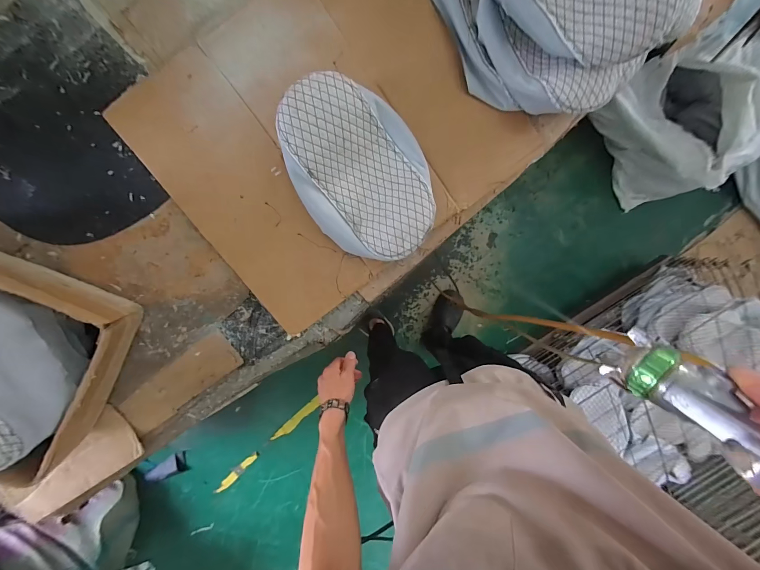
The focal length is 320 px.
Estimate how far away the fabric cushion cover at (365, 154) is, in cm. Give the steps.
Endpoints: (303, 77), (410, 254)
Real size ≈ 35.7 cm
Apparent size = √((410 - 303)² + (254 - 77)²) = 207 px
Distance from the camera = focal length × real size / apparent size = 320 × 35.7 / 207 = 55.2 cm
